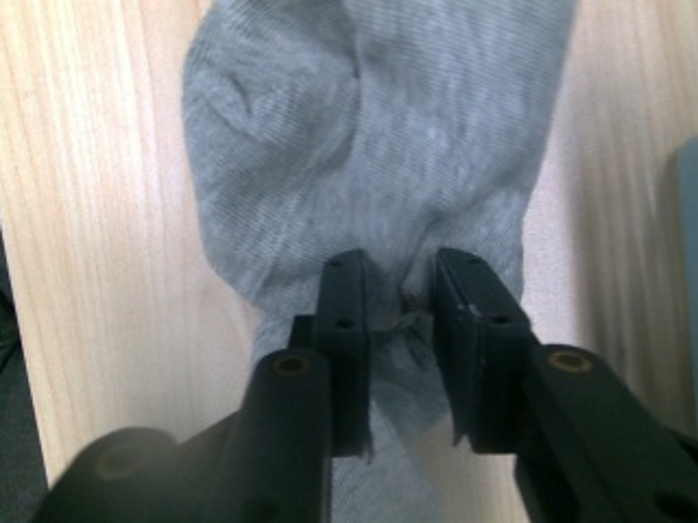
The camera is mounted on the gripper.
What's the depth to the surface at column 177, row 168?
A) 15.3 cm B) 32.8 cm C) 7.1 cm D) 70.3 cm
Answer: A)
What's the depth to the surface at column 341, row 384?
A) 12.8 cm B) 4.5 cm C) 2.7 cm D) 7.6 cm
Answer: D)
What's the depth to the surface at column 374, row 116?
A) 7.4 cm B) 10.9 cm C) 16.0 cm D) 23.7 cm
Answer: B)
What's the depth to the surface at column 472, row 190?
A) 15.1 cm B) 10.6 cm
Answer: B)
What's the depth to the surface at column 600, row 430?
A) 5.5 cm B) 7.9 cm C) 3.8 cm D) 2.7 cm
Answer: A)
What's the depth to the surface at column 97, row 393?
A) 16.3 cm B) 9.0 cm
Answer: A)
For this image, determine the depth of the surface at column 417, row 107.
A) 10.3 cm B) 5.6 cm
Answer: A)
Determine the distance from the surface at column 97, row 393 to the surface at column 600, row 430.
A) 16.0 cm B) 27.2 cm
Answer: A)
